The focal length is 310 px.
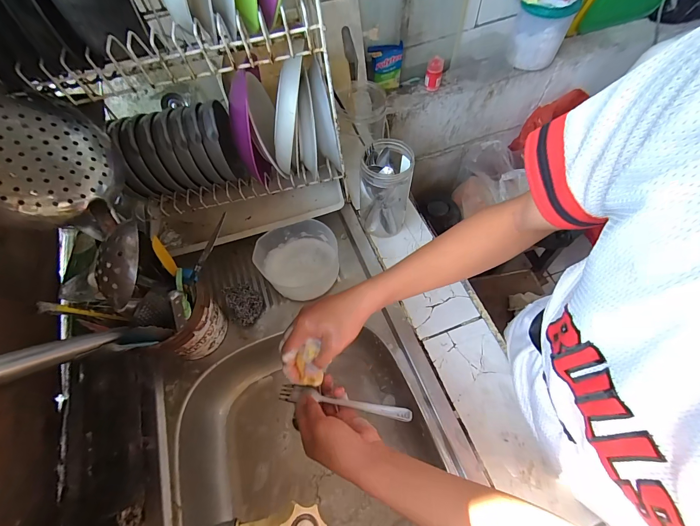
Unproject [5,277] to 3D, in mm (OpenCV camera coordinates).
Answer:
(-510, 21, 462)

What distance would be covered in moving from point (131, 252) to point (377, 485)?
32.9 centimetres

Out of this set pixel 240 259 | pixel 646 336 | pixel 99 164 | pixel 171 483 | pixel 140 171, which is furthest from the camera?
pixel 240 259

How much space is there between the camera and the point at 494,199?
912 mm

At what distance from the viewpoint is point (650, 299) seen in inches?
7.48

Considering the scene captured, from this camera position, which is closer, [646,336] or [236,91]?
[646,336]

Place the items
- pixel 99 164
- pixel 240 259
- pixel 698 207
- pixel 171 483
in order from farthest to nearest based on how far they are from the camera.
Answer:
1. pixel 240 259
2. pixel 171 483
3. pixel 99 164
4. pixel 698 207

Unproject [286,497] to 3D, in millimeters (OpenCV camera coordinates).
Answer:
(-106, 390, 519)

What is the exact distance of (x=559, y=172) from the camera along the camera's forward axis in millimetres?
300

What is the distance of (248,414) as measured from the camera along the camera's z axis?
598 mm

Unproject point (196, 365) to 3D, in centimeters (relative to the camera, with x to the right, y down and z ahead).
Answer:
(-26.6, 17.8, 53.9)

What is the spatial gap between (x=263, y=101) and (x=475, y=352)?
0.643 metres

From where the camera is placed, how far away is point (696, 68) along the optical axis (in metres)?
0.181

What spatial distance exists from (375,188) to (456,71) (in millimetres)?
640

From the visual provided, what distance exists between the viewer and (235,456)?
56.1 centimetres

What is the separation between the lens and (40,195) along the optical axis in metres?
0.334

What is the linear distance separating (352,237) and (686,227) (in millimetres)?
502

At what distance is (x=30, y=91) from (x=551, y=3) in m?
1.065

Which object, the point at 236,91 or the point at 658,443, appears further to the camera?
the point at 236,91

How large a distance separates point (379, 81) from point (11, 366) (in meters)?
0.908

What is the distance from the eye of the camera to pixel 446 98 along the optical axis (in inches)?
34.49

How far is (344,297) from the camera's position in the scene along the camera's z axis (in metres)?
0.376

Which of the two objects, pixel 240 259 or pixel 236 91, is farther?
pixel 240 259
